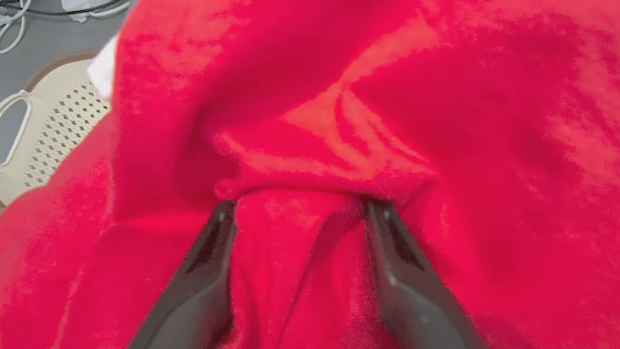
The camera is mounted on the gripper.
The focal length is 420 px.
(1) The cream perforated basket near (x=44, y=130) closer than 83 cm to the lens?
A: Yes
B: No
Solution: A
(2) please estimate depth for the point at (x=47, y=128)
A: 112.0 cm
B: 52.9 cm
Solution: B
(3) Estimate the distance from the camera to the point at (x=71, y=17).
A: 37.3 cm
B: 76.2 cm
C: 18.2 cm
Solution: B
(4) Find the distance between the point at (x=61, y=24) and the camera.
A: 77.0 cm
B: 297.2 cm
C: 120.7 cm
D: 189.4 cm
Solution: A
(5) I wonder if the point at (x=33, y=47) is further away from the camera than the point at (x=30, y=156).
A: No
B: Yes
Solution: B
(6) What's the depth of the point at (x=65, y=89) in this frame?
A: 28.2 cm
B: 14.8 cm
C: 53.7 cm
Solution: C
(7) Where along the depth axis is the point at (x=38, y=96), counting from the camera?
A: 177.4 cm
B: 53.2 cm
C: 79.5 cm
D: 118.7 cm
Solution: B
